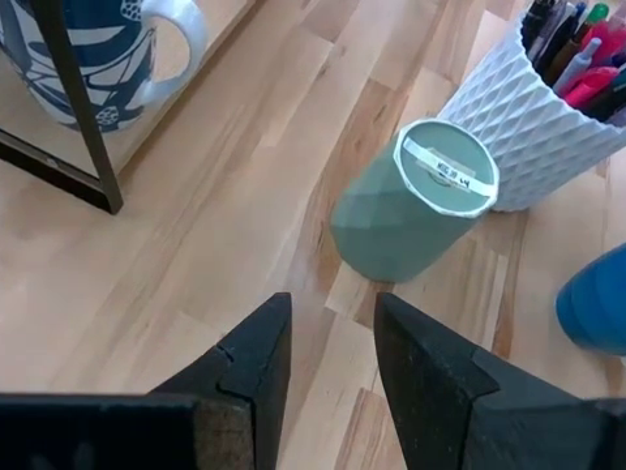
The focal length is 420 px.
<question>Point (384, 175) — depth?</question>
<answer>Its depth is about 25.7 cm.</answer>
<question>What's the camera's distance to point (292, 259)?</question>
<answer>31.3 cm or so.</answer>
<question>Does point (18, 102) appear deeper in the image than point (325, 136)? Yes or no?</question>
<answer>no</answer>
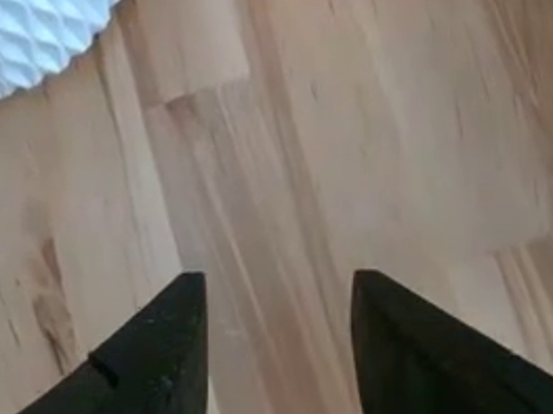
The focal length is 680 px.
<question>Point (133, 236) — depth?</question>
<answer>Its depth is about 24.9 cm.</answer>
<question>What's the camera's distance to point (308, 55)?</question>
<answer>25.7 cm or so.</answer>
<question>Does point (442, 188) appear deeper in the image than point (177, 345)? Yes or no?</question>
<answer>yes</answer>
